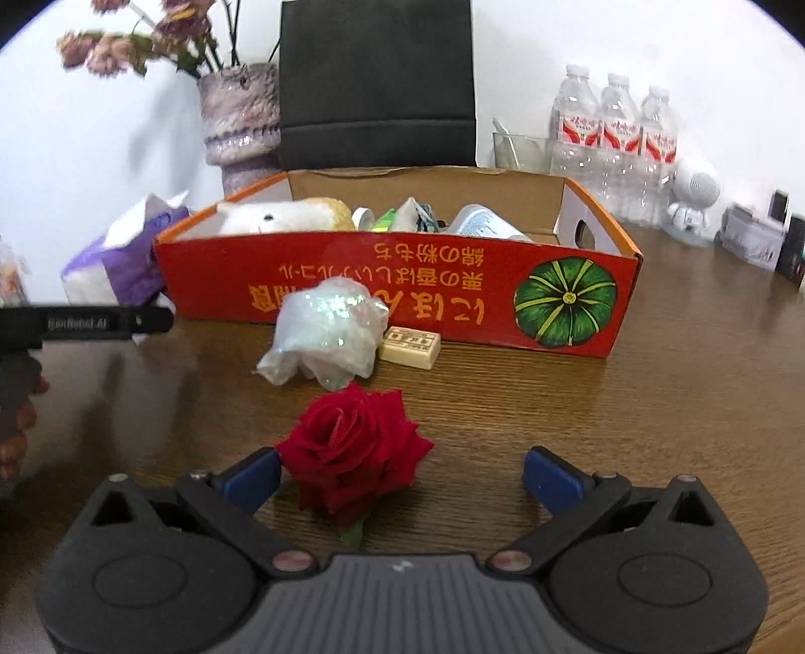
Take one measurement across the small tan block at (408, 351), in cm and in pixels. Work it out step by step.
Real span ≈ 2.2 cm
Endpoints: (406, 366), (413, 329)
Span in the image = √((413 - 406)² + (366 - 329)²) = 38 px
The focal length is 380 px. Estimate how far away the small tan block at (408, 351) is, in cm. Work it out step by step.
Depth = focal length · real span / span in the image = 380 · 2.2 / 38 = 22.0 cm
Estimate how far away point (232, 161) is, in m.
0.43
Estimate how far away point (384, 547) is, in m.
0.13
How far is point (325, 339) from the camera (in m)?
0.16
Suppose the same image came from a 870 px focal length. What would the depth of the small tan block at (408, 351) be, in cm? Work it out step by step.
Depth = focal length · real span / span in the image = 870 · 2.2 / 38 = 50.4 cm
